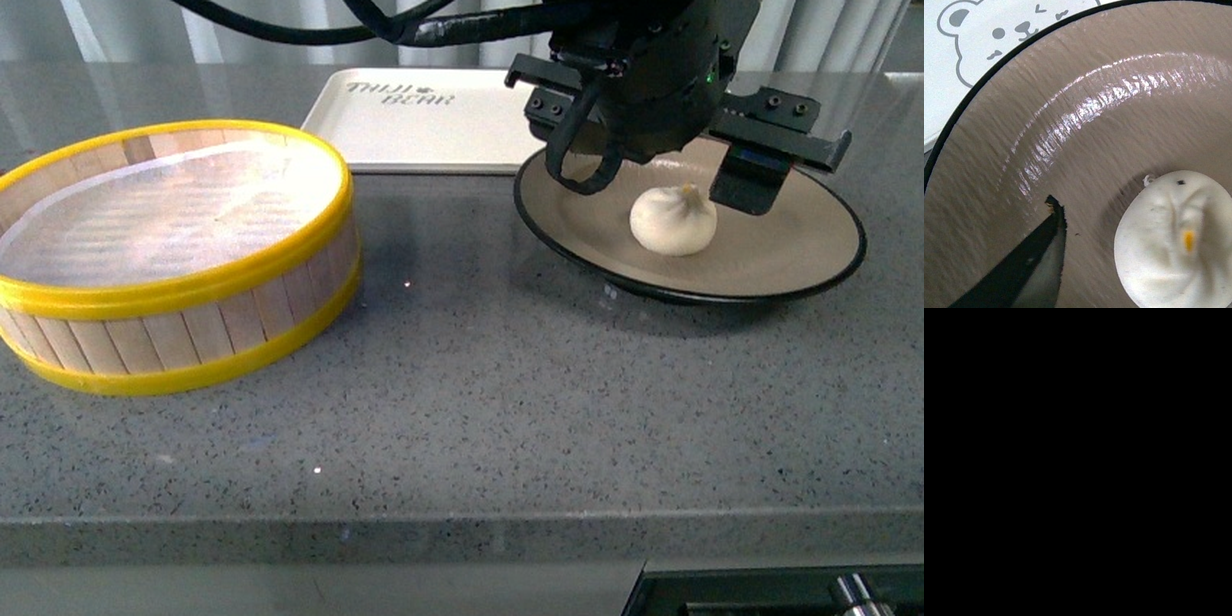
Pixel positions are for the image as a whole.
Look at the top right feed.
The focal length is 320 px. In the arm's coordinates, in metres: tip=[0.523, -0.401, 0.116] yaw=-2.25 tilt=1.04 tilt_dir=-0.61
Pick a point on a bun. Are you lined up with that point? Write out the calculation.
Bun: pixel (1181, 247)
Going straight down, the gripper lands at: (1155, 239)
Offset right in the picture: about 0.010 m
Offset up in the picture: about -0.004 m
Picture right, in the arm's axes = (cos(yaw), sin(yaw)) = (cos(-2.25), sin(-2.25)) = (-0.628, -0.778)
Picture up, in the arm's axes = (-sin(yaw), cos(yaw)) = (0.778, -0.628)
Move = offset right * picture right + offset up * picture up = 0.010 * (-0.628, -0.778) + (-0.004) * (0.778, -0.628) = (-0.009, -0.005) m
Target = tip + move = (0.523, -0.401) + (-0.009, -0.005) = (0.514, -0.406) m
Distance to move = sqrt((-0.009)^2 + (-0.005)^2) = 0.010 m
Lined up (within 0.02 m)? 0.010 < 0.02, so yes
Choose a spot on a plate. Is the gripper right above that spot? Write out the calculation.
Plate: pixel (1190, 94)
Going straight down, the gripper lands at: (1155, 239)
Offset right in the picture: about 0.021 m
Offset up in the picture: about 0.080 m
Picture right, in the arm's axes = (cos(yaw), sin(yaw)) = (cos(-2.25), sin(-2.25)) = (-0.628, -0.778)
Picture up, in the arm's axes = (-sin(yaw), cos(yaw)) = (0.778, -0.628)
Move = offset right * picture right + offset up * picture up = 0.021 * (-0.628, -0.778) + 0.080 * (0.778, -0.628) = (0.049, -0.067) m
Target = tip + move = (0.523, -0.401) + (0.049, -0.067) = (0.572, -0.468) m
Distance to move = sqrt(0.049^2 + (-0.067)^2) = 0.083 m
Lined up (within 0.02 m)? 0.083 >= 0.02, so no
